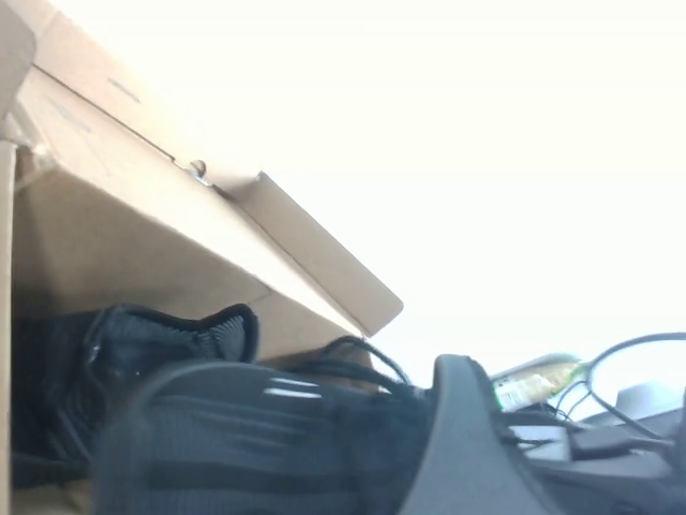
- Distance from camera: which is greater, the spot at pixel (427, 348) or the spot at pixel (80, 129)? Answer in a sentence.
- When the spot at pixel (427, 348) and the spot at pixel (80, 129) are compared by camera distance, the farther is the spot at pixel (427, 348).
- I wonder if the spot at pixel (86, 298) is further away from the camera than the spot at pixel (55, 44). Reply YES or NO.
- NO
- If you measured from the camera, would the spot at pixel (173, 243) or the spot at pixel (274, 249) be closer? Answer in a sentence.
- Comparing the spot at pixel (173, 243) with the spot at pixel (274, 249), the nearer to the camera is the spot at pixel (173, 243).
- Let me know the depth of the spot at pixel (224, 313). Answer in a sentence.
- The range from the camera to the spot at pixel (224, 313) is 36.0 cm.
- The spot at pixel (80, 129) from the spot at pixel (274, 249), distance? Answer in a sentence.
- As the crow flies, the spot at pixel (80, 129) to the spot at pixel (274, 249) is 19.7 cm.
